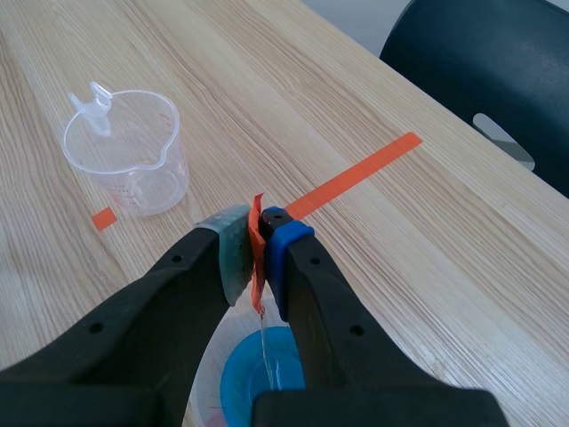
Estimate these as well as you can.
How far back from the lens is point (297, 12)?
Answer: 509 millimetres
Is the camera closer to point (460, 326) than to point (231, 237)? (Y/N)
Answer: N
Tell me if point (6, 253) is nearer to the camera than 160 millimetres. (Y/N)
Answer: N
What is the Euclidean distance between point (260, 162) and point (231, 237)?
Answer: 270 millimetres
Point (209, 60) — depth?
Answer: 457 millimetres
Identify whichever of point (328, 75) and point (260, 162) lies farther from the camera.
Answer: Point (328, 75)
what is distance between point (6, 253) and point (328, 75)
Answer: 398 millimetres
